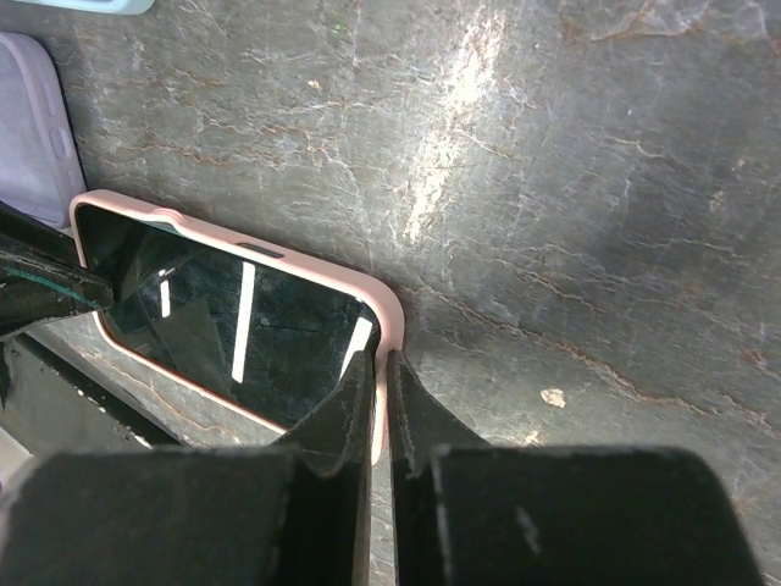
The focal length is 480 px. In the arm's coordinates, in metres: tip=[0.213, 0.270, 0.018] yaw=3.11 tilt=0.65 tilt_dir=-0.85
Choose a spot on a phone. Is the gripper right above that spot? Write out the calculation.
Phone: at (256, 322)
Spot straight below the gripper: (396, 346)
Offset right in the image ~ -0.050 m
Offset up in the image ~ 0.001 m
Image right, in the arm's axes = (cos(yaw), sin(yaw)) = (cos(3.11), sin(3.11)) = (-1.000, 0.032)
Image up, in the arm's axes = (-sin(yaw), cos(yaw)) = (-0.032, -1.000)
Move = offset right * image right + offset up * image up = -0.050 * (-1.000, 0.032) + 0.001 * (-0.032, -1.000) = (0.050, -0.003) m
Target = tip + move = (0.213, 0.270) + (0.050, -0.003) = (0.263, 0.267) m
Distance to move = sqrt(0.050**2 + (-0.003)**2) = 0.050 m
Lined up (within 0.02 m)? 0.050 >= 0.02, so no
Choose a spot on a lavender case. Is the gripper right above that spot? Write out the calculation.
Lavender case: at (42, 177)
Spot straight below the gripper: (396, 346)
Offset right in the image ~ -0.170 m
Offset up in the image ~ 0.045 m
Image right, in the arm's axes = (cos(yaw), sin(yaw)) = (cos(3.11), sin(3.11)) = (-1.000, 0.032)
Image up, in the arm's axes = (-sin(yaw), cos(yaw)) = (-0.032, -1.000)
Move = offset right * image right + offset up * image up = -0.170 * (-1.000, 0.032) + 0.045 * (-0.032, -1.000) = (0.169, -0.050) m
Target = tip + move = (0.213, 0.270) + (0.169, -0.050) = (0.382, 0.220) m
Distance to move = sqrt(0.169**2 + (-0.050)**2) = 0.176 m
Lined up (within 0.02 m)? 0.176 >= 0.02, so no
